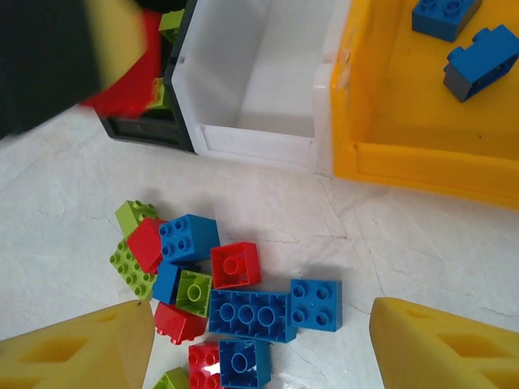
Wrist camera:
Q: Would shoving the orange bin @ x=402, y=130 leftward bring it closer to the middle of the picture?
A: Yes
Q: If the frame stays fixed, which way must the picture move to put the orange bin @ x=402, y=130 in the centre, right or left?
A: Left
